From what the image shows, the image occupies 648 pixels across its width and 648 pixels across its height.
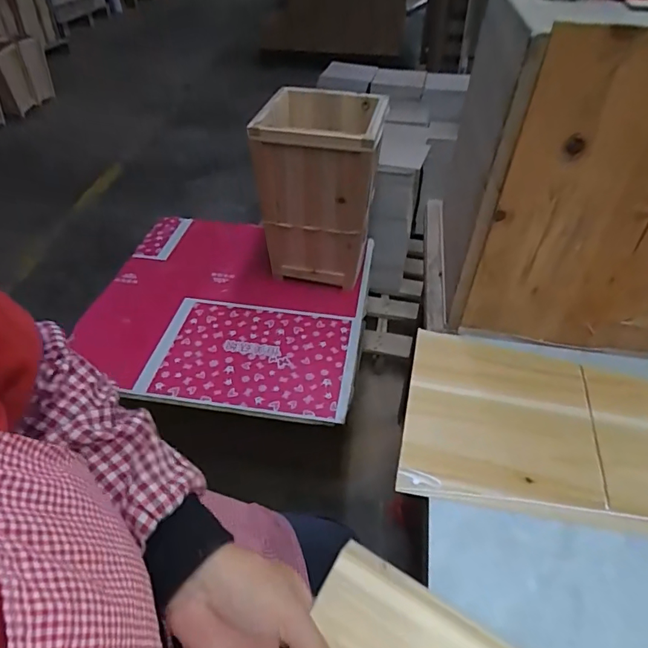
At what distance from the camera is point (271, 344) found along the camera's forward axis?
3.309 ft

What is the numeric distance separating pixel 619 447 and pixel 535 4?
1.639ft

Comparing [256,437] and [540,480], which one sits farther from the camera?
[256,437]

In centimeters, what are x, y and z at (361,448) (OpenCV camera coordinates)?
(10.4, 34.9, 131.1)

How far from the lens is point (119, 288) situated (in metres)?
1.15

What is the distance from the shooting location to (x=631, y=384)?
56.3 centimetres

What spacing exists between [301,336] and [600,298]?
0.59m

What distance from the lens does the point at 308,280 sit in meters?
1.14

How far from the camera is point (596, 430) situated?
0.51 meters

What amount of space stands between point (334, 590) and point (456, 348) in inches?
12.70

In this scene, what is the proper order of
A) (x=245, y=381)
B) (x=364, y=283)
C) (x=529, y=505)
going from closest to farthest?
1. (x=529, y=505)
2. (x=245, y=381)
3. (x=364, y=283)

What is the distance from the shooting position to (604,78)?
1.369ft

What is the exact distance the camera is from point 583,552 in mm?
428

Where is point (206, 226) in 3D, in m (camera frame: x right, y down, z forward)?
(-0.321, -0.265, 1.274)

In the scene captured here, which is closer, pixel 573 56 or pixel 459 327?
pixel 573 56

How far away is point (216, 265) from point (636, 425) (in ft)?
3.08

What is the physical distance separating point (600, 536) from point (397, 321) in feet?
3.77

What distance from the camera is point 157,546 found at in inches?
11.68

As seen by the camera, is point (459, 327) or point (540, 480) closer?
point (540, 480)

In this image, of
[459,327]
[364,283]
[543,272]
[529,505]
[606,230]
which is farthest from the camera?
[364,283]

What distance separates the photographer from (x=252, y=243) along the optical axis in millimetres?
1175

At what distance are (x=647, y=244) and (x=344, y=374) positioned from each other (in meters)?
0.56

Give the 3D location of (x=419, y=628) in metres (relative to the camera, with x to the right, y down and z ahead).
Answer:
(0.072, 0.232, 0.355)
